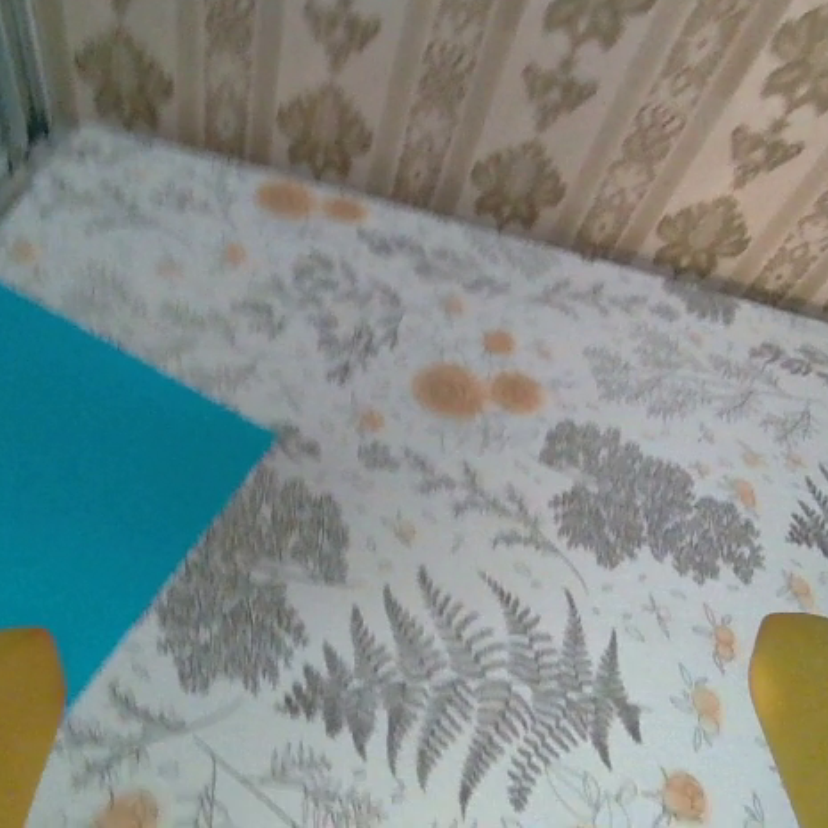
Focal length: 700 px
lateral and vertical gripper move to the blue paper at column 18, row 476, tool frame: Left by 6.7 in, then down by 3.7 in.
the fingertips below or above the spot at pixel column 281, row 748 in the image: Above.
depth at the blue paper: 12.3 in.
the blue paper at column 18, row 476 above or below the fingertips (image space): Above.
